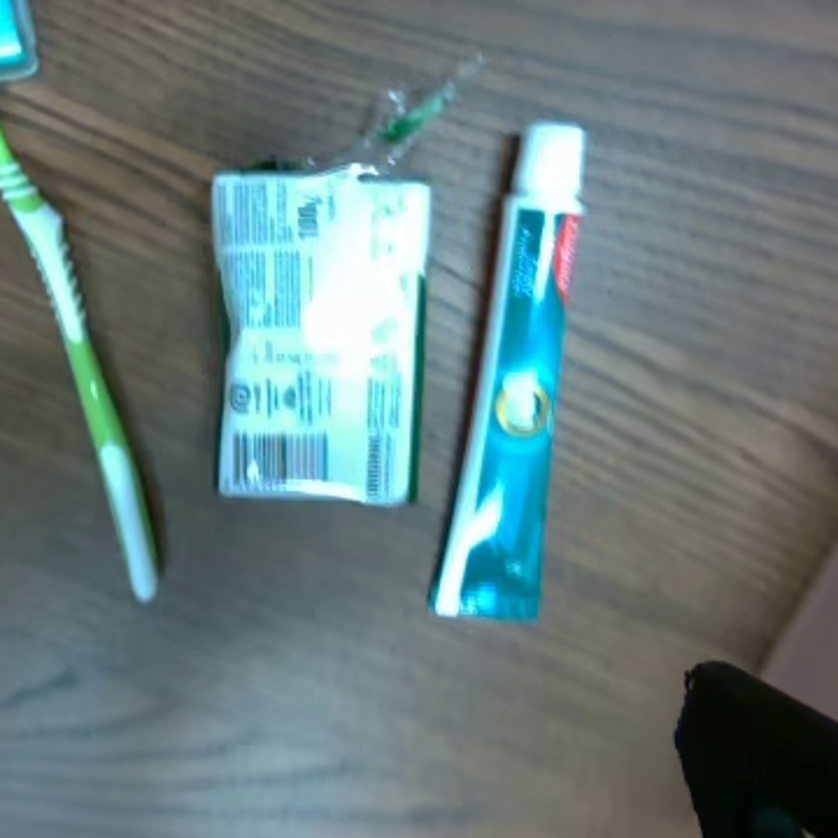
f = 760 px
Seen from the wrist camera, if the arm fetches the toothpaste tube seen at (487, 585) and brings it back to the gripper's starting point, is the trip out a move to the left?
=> No.
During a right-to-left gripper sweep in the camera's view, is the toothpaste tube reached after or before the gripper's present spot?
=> Before.
